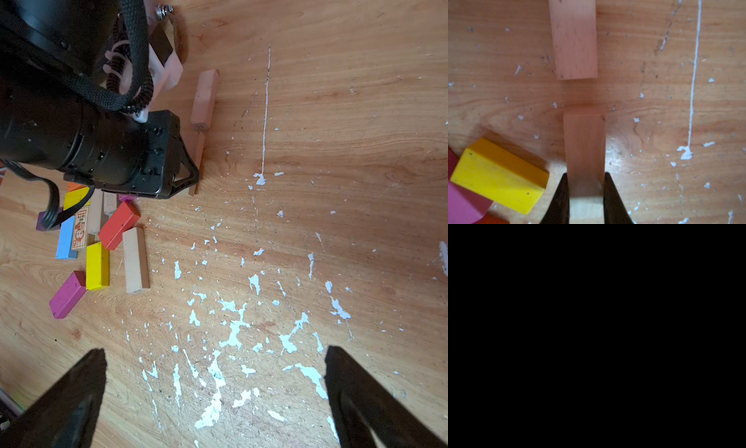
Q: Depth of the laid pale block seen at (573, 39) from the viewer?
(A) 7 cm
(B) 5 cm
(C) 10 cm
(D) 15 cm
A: (A) 7 cm
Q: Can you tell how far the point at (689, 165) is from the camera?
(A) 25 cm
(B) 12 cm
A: (B) 12 cm
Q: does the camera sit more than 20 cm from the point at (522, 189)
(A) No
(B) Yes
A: (A) No
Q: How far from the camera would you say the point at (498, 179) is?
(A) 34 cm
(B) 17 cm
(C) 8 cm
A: (C) 8 cm
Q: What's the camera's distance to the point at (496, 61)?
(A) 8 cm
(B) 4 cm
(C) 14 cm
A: (A) 8 cm
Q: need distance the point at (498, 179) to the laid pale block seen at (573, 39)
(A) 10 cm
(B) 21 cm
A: (A) 10 cm
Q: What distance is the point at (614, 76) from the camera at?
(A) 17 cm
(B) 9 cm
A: (B) 9 cm
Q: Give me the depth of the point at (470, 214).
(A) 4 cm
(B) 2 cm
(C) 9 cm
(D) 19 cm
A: (C) 9 cm
